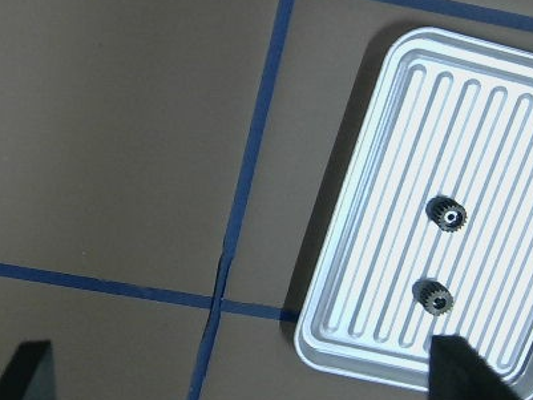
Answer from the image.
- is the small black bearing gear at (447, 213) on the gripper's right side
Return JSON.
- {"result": true}
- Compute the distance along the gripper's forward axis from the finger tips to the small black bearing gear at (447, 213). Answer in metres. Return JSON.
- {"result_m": 0.273}
